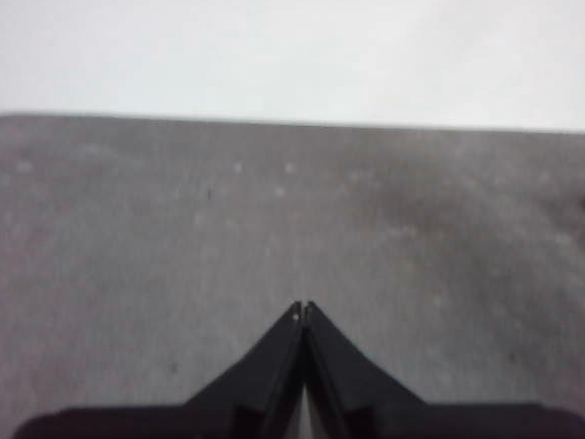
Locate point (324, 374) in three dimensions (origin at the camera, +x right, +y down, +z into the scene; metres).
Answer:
(0.006, 0.031, 0.089)

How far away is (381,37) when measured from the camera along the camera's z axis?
0.69m

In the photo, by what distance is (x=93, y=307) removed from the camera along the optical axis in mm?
322

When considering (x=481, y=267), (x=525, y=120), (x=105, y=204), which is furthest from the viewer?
(x=525, y=120)

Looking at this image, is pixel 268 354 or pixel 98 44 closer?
pixel 268 354

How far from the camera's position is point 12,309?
31.7 centimetres

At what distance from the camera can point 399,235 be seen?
439 mm

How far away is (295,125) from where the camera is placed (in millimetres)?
733

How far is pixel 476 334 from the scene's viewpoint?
1.049 feet

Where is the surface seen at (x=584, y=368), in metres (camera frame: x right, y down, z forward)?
(0.191, 0.098, 0.296)

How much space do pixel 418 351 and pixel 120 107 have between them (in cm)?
59.2

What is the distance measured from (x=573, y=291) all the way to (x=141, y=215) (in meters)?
0.39

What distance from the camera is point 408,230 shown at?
44.8 centimetres

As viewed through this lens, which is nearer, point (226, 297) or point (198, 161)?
point (226, 297)

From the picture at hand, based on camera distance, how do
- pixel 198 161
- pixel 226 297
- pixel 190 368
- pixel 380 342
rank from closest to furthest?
pixel 190 368 < pixel 380 342 < pixel 226 297 < pixel 198 161

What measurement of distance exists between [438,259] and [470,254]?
0.04 meters

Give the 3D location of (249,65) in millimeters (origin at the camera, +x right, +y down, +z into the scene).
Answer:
(-64, -231, 692)

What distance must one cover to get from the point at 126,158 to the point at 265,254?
265 millimetres

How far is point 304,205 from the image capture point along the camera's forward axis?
0.48 meters

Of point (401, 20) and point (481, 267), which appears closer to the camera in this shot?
point (481, 267)

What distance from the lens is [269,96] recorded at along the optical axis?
718 millimetres

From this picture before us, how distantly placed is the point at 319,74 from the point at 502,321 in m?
0.49

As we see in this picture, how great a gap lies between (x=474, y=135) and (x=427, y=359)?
1.784 feet
